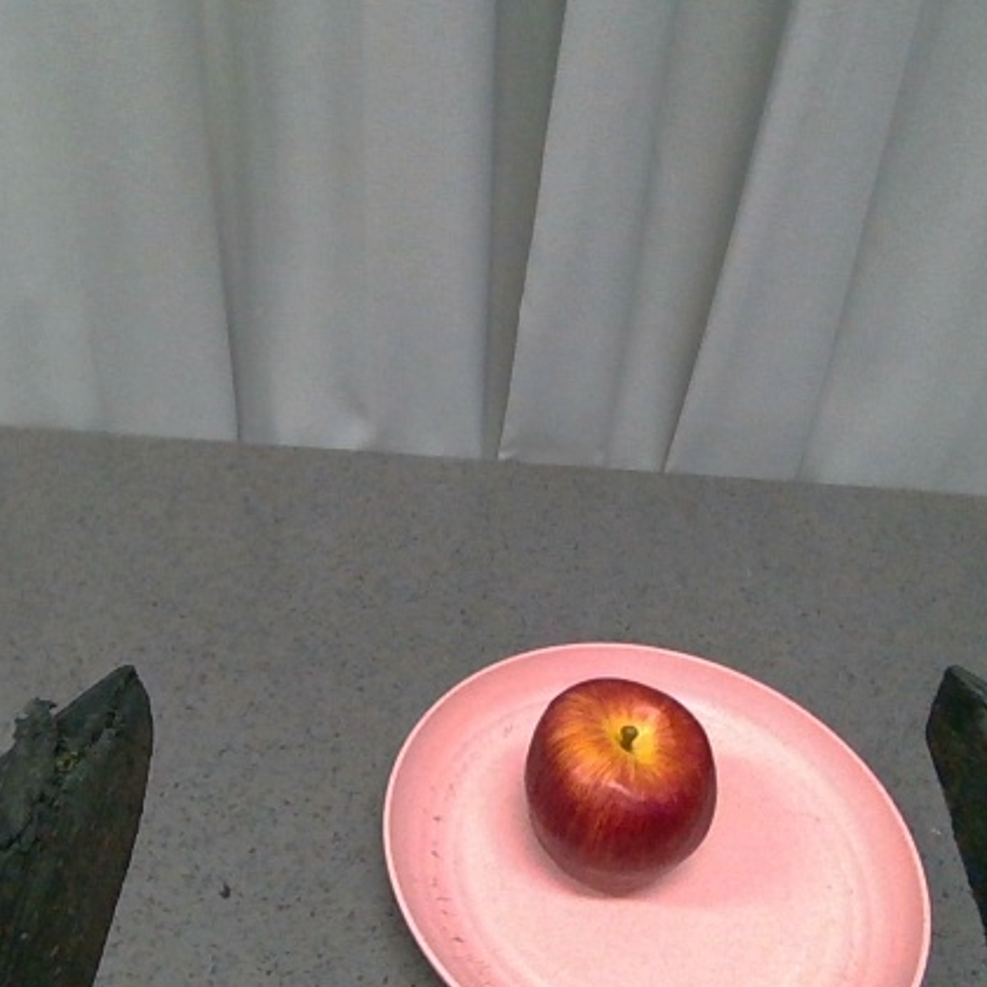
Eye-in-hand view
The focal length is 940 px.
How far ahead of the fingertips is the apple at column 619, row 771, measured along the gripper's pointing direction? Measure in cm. 18.9 centimetres
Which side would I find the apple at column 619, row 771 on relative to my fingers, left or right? right
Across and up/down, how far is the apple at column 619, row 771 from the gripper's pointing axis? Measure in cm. right: 5.9 centimetres and down: 19.8 centimetres
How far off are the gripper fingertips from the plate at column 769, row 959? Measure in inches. 13.2 inches
